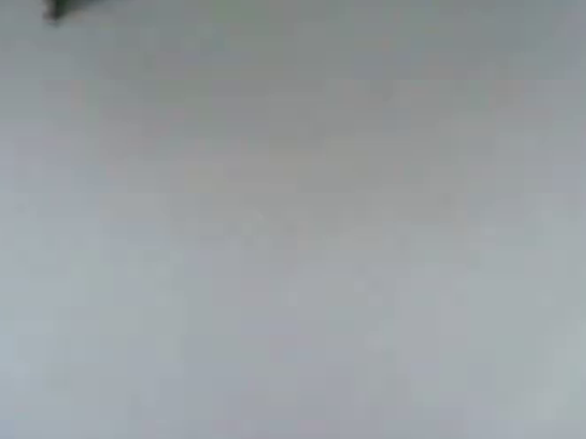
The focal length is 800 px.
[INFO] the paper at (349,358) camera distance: 6.2in
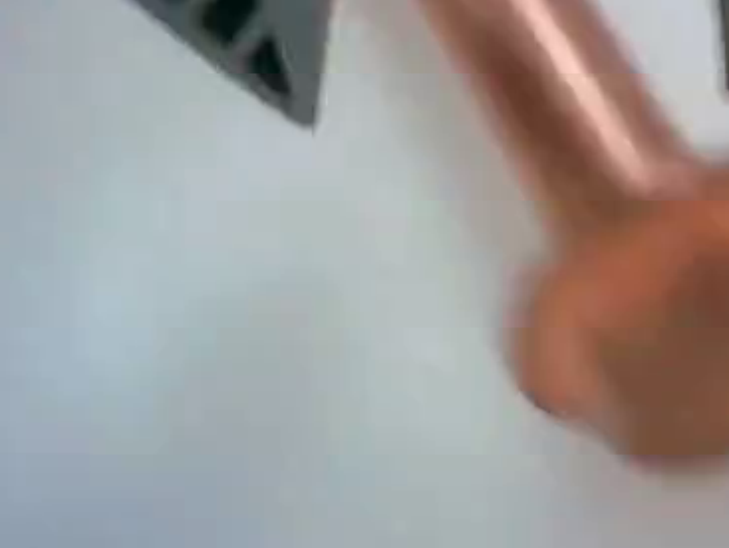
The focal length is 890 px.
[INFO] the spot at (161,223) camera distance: 5.7in
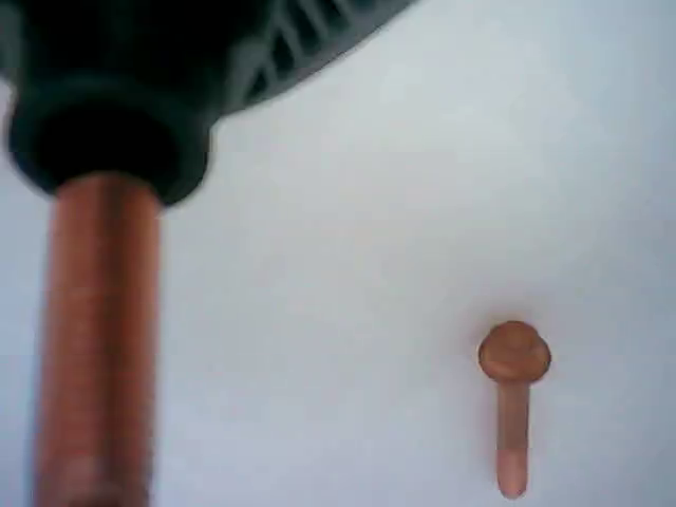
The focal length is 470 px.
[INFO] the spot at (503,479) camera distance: 7.9in
